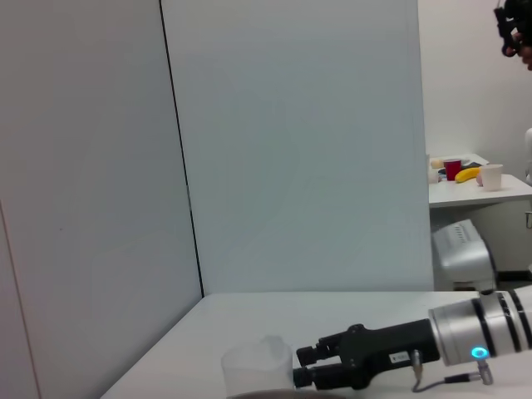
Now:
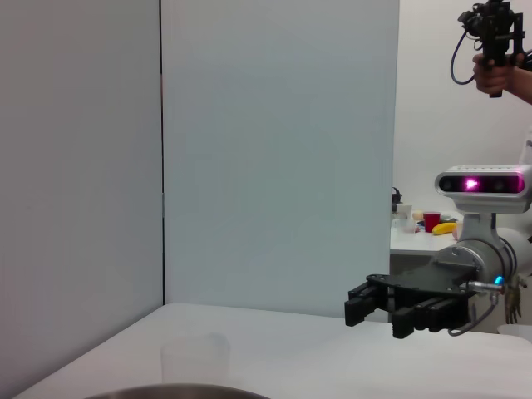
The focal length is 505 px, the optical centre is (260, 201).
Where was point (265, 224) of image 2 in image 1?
[297, 206]
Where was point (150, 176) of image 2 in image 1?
[173, 172]
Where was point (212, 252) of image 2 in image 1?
[246, 240]
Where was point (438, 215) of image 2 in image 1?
[459, 162]
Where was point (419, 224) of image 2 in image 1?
[440, 172]
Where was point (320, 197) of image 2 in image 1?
[351, 171]
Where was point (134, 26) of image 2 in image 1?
[136, 18]
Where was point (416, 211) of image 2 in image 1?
[434, 159]
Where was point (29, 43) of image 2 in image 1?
[37, 58]
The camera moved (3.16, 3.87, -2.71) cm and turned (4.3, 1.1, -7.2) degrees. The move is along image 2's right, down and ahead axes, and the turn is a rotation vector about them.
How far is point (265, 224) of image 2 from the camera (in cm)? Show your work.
Same point in image 1: (297, 206)
Lens distortion: small
Corrected for the turn = (297, 206) rotated by (-4.3, -1.1, 7.2) degrees = (284, 248)
Shift in y = 248 - 224 = 24 px
Pixels from centre = 248 - 201 = 47 px
Depth = (focal length * move down - pixels from centre * move ahead) / shift = (505 * 3.87 - 47 * (-2.71)) / 24 = (1954.35 - (-127.37)) / 24 = 2081.72 / 24 = 86.7 cm
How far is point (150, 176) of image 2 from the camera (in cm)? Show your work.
Same point in image 1: (173, 172)
Lens distortion: small
Corrected for the turn = (173, 172) rotated by (-4.3, -1.1, 7.2) degrees = (165, 199)
Shift in y = 199 - 176 = 23 px
Pixels from centre = 199 - 201 = -2 px
Depth = (focal length * move down - pixels from centre * move ahead) / shift = (505 * 3.87 - (-2) * (-2.71)) / 23 = (1954.35 - 5.42) / 23 = 1948.93 / 23 = 84.7 cm
